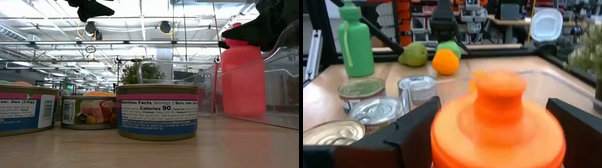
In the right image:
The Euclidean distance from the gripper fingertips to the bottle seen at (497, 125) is 0.042 m.
